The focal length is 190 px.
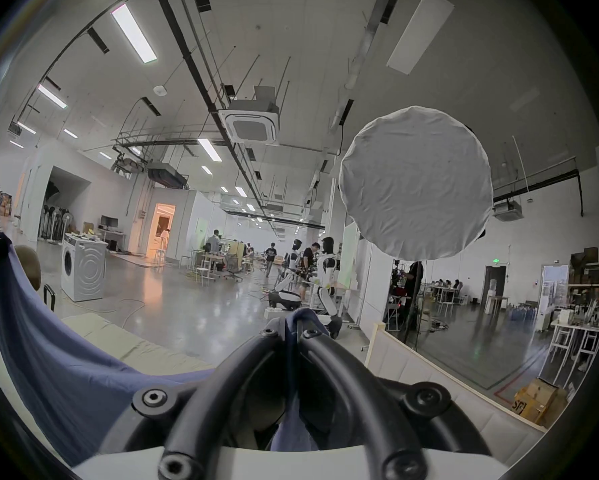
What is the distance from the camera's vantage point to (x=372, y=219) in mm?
1033

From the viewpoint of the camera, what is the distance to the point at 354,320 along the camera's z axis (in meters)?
3.494

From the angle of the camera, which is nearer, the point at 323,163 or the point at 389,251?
the point at 389,251

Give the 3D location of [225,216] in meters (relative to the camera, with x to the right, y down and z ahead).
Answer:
(-2.934, -0.957, 7.174)

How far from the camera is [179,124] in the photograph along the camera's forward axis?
5130 millimetres

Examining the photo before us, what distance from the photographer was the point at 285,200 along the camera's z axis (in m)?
8.280

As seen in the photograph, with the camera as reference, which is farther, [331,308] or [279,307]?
[279,307]

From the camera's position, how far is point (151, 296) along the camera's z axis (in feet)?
9.112

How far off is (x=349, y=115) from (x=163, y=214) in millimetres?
7376

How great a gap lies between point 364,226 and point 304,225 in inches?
259.68

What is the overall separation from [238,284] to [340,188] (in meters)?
5.325

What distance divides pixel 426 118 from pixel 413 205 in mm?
427

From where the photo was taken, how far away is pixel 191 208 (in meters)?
6.426

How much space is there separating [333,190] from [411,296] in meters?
4.266

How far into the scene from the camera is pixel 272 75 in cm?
345.4

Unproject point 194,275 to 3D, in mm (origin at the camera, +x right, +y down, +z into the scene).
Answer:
(-3330, 1145, 5394)

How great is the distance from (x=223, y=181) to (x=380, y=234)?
25.224 ft

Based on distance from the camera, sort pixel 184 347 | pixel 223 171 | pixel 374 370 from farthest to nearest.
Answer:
pixel 223 171
pixel 184 347
pixel 374 370

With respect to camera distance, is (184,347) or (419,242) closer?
(419,242)

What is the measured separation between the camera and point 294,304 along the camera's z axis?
3806mm

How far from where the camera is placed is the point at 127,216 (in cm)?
529.5

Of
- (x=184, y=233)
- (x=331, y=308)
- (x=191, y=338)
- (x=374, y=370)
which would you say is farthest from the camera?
(x=184, y=233)

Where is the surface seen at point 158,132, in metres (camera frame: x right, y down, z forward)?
(-5.568, -4.275, 5.357)
